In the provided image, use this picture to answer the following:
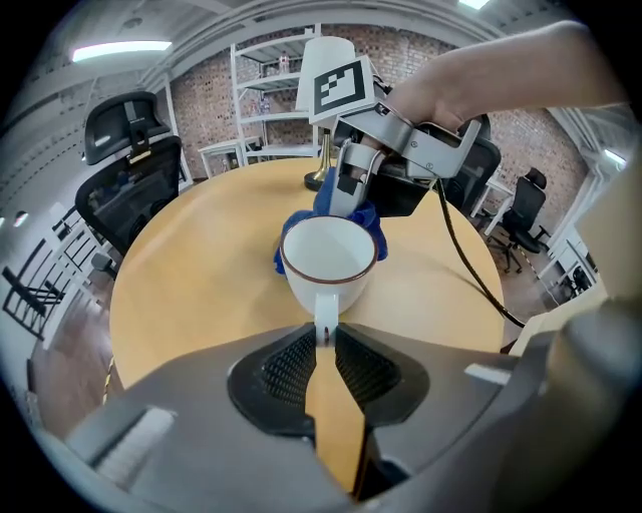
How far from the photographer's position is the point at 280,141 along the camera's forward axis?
1911 mm

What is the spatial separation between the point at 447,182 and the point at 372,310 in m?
0.96

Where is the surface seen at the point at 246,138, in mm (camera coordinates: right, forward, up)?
(-1102, 1736, 1629)

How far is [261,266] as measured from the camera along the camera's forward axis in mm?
220

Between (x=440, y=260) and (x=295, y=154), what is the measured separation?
71.27 inches

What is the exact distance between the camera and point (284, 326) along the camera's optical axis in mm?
159

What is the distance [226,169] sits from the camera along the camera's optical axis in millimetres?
2286

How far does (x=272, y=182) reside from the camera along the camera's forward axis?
1.471ft

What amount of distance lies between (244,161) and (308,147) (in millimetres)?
828

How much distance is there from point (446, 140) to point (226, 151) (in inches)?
96.84

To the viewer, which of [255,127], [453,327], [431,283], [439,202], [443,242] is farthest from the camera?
[255,127]

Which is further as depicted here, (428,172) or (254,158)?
(254,158)

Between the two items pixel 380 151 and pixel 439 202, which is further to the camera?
pixel 439 202

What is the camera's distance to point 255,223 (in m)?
0.29

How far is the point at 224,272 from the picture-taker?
208 millimetres

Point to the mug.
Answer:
[329, 264]

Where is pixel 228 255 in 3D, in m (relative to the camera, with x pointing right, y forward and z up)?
(-0.160, 0.231, -0.007)

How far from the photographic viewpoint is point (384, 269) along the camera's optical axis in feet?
0.72
